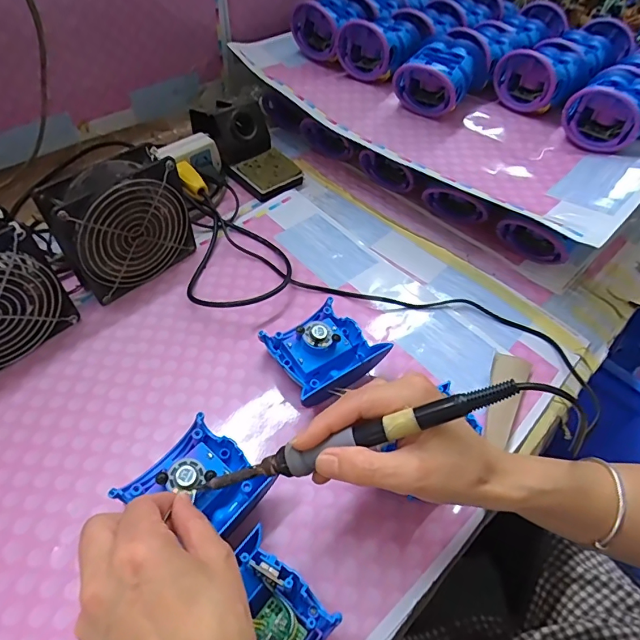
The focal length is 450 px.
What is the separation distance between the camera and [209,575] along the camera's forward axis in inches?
8.54

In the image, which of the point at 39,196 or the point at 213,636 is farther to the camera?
the point at 39,196

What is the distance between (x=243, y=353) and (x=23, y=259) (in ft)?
0.647

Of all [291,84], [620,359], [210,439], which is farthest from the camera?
[620,359]

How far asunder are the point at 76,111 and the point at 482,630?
2.597 ft

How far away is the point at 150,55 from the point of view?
0.589m

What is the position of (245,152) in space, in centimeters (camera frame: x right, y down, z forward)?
(-9.9, -22.3, 59.2)

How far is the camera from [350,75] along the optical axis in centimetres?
60.9

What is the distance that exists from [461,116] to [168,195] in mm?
377

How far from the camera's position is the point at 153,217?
17.18 inches

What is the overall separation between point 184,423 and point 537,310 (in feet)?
1.215

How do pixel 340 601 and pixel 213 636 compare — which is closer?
pixel 213 636

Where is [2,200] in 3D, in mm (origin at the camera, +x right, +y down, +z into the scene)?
(-385, -144, 539)

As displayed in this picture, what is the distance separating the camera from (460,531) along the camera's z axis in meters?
0.319

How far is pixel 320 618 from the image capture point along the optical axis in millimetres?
273

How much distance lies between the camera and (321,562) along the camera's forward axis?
0.313 m

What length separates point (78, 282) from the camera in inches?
18.36

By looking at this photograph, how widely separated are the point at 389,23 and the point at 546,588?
72.6 centimetres

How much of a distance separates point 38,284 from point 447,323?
38.2 cm

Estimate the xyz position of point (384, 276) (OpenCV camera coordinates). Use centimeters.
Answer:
(7.1, -4.9, 49.5)

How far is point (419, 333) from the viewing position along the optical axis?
0.443 meters

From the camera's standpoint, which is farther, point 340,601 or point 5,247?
point 5,247

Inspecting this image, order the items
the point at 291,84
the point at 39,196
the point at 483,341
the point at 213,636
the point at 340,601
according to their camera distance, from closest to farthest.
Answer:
1. the point at 213,636
2. the point at 340,601
3. the point at 39,196
4. the point at 483,341
5. the point at 291,84
